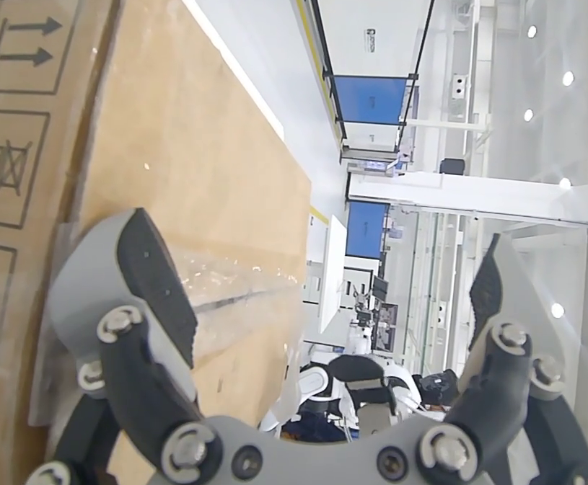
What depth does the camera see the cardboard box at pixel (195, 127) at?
Approx. 143 mm.
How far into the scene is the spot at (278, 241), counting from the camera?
Approx. 277 mm.
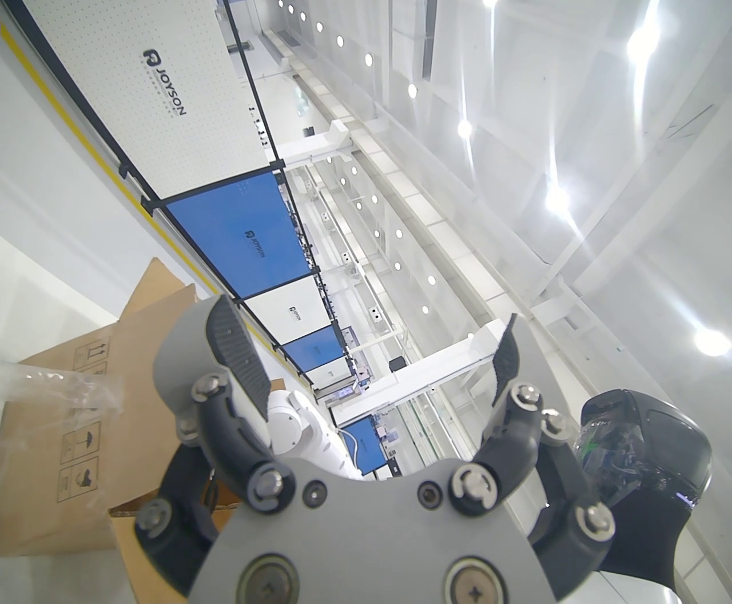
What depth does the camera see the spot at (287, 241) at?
Approx. 2985 mm.
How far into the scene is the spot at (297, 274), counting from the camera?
Approx. 3454 mm.
